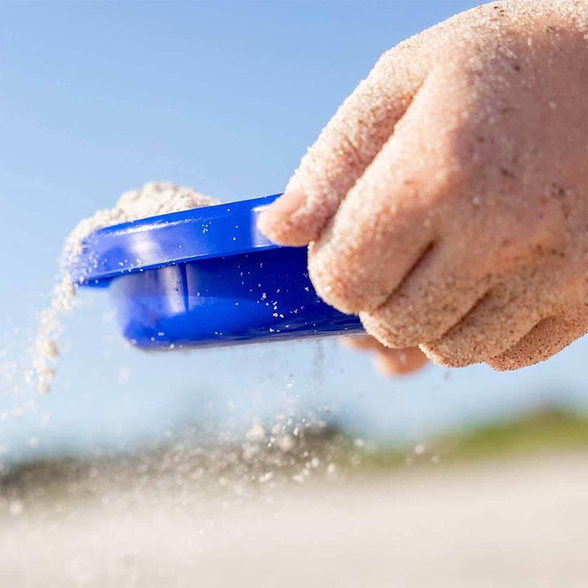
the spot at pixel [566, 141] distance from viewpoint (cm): 28.2
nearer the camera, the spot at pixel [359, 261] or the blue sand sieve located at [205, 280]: spot at pixel [359, 261]
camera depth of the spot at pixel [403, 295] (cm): 27.9
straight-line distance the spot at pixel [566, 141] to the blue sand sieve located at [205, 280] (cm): 12.2
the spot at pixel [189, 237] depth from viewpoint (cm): 35.7
